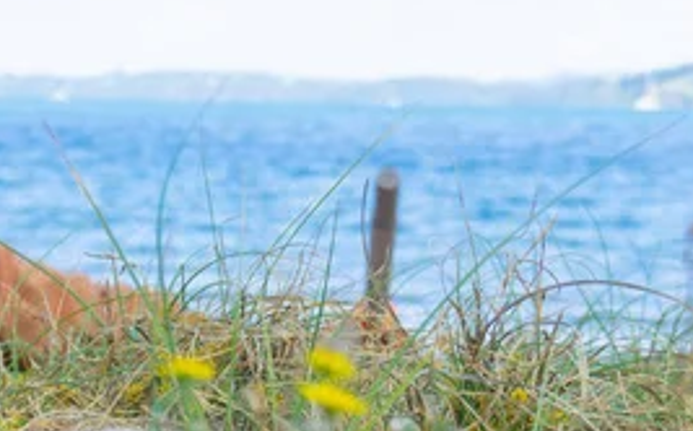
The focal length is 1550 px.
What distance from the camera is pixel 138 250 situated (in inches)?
186

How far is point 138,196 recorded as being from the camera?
32101 millimetres

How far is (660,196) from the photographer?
34.6m

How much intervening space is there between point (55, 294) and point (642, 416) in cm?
252

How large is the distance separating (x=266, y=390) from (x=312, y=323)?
46 cm

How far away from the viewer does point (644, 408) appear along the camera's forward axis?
284 cm

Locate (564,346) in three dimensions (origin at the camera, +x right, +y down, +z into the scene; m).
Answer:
(0.42, 0.25, 3.00)

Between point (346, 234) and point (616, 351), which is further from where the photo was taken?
point (346, 234)

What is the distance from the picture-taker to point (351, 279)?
12.3 ft

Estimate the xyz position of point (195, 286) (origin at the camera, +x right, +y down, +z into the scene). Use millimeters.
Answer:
(-343, 163, 3518)

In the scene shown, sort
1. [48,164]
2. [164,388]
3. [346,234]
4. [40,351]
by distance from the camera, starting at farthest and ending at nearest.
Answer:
[48,164] → [346,234] → [40,351] → [164,388]

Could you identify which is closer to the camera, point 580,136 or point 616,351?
point 616,351

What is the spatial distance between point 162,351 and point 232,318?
42 cm

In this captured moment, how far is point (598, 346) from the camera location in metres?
3.42

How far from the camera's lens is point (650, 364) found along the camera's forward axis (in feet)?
10.6

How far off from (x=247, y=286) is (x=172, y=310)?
197 millimetres

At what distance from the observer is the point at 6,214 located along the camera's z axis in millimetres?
24507

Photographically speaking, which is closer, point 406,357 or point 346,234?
point 406,357

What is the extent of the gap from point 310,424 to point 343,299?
97 centimetres

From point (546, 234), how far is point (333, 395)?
1.92 m

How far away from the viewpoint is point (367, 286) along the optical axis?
378 centimetres

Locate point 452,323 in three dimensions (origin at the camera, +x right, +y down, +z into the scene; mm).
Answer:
(210, 213, 3063)

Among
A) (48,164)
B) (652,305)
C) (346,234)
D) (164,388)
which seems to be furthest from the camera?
(48,164)
